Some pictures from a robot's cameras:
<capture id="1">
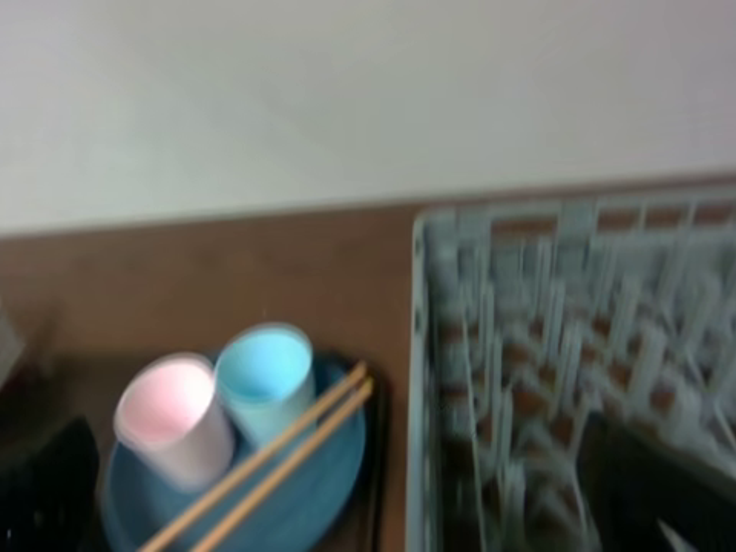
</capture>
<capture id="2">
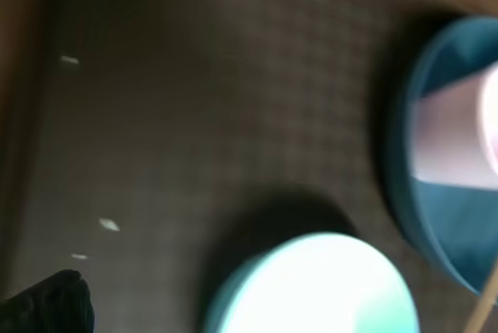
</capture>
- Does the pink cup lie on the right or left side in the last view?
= right
